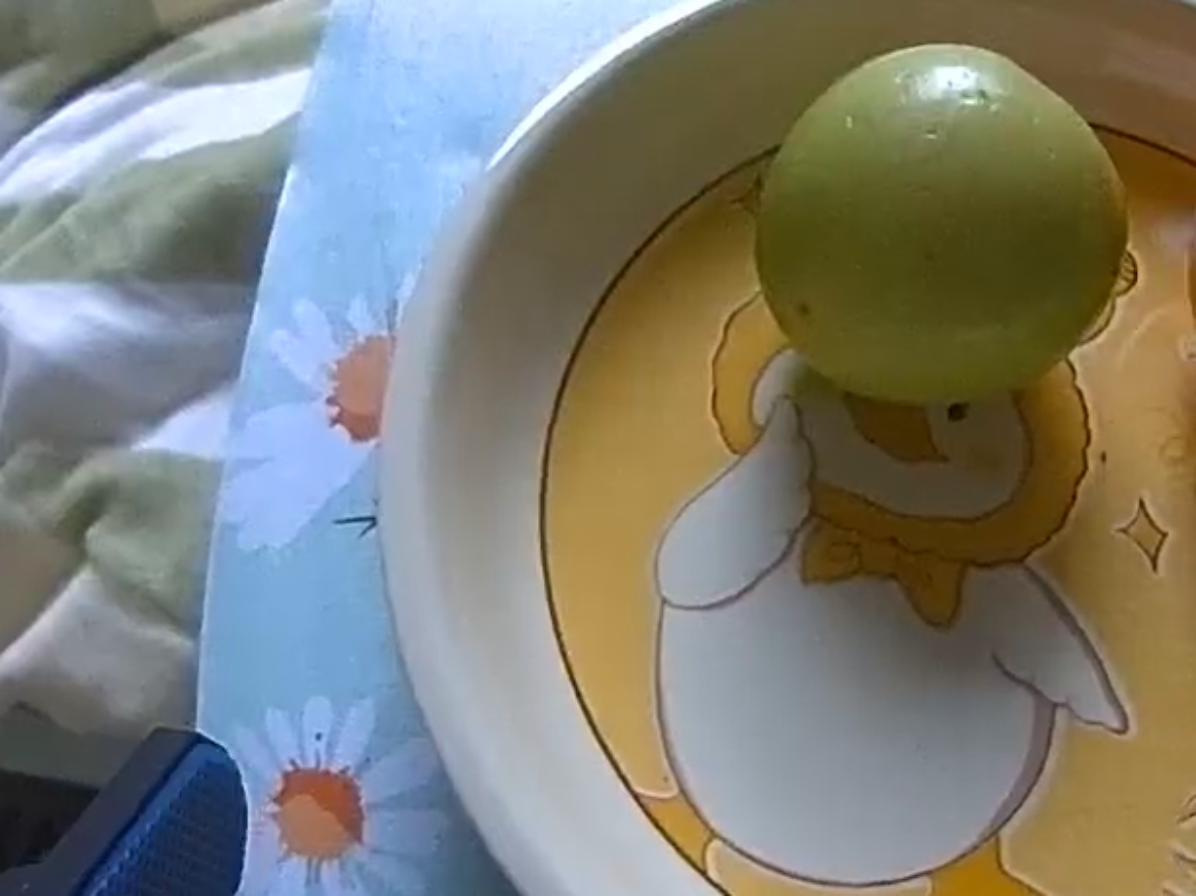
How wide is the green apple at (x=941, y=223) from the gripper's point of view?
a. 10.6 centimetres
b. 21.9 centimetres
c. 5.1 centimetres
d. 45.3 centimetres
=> c
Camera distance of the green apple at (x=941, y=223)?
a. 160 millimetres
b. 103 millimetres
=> a
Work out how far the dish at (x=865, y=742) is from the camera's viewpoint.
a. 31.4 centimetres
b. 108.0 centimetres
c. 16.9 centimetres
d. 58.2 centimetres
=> c
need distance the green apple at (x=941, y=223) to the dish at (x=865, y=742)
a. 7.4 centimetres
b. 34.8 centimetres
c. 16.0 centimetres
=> a
